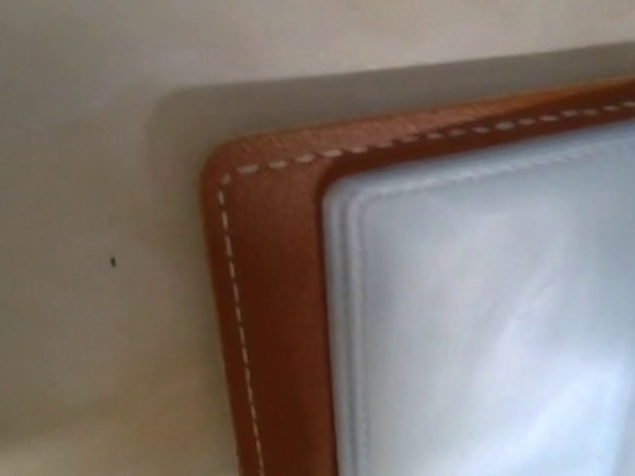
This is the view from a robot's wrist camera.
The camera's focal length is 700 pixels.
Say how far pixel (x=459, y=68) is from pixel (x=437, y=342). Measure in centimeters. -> 3.4
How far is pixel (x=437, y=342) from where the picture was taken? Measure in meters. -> 0.088
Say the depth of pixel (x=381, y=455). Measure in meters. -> 0.093
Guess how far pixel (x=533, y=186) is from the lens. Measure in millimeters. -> 84
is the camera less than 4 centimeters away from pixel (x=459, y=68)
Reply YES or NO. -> NO
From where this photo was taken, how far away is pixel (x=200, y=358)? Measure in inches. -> 3.5
